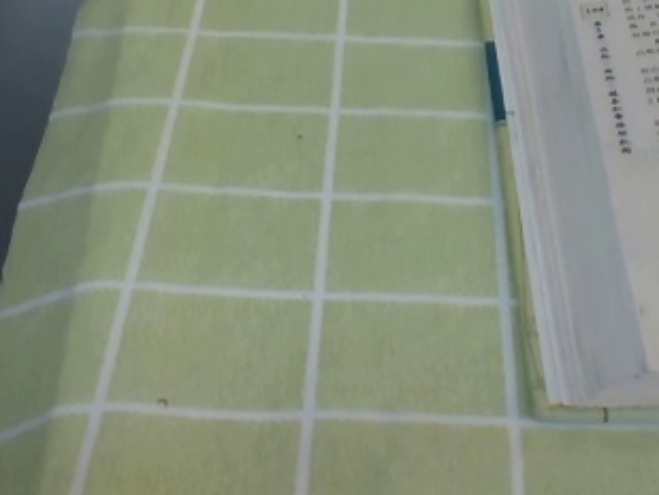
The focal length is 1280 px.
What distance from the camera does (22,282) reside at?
36.6 centimetres

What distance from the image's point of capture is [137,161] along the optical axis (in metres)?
0.396

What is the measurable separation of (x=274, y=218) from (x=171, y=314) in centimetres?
4.6

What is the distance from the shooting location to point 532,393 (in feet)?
1.062

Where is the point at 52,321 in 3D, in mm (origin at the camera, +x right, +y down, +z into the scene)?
(-73, 19, 350)

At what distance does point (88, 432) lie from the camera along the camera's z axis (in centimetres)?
32.0

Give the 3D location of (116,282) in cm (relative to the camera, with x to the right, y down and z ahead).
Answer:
(-5.8, 0.9, 35.8)

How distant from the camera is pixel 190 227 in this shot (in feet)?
1.227

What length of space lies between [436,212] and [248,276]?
5.9 cm

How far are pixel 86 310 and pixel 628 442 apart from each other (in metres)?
0.145

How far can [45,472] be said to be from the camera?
1.026 ft

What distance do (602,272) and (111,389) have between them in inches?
5.18

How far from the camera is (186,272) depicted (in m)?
0.360

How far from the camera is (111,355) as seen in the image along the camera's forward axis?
13.31 inches

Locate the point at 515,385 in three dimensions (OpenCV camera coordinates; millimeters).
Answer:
(47, 35, 327)

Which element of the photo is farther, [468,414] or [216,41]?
[216,41]

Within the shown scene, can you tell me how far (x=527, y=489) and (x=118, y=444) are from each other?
0.098 meters

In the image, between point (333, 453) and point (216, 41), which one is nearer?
point (333, 453)

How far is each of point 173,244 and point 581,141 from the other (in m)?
0.126

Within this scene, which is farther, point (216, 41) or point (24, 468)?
point (216, 41)

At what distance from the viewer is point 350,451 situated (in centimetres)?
31.4
